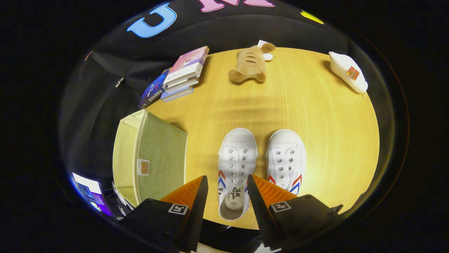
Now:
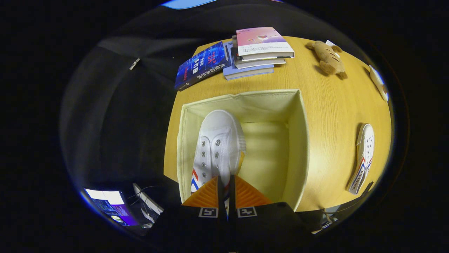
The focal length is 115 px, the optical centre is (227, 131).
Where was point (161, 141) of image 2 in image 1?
hidden
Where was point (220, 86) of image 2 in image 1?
[160, 108]
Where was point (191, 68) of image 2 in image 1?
[147, 92]
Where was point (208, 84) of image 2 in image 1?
[156, 105]
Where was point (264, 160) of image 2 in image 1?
hidden
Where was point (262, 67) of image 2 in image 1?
[182, 89]
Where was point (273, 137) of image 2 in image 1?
hidden
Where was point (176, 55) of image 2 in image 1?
[152, 77]
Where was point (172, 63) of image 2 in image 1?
[149, 83]
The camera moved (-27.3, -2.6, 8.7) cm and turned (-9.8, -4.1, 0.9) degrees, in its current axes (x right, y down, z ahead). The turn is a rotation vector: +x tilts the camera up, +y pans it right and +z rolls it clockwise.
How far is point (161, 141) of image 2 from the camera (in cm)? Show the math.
In image 1: hidden, so can't triangulate
Estimated depth ≈ 78.4 cm
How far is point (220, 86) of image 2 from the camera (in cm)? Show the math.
In image 1: (160, 108)
Lens distortion: too large to triangulate
Estimated depth ≈ 39.2 cm
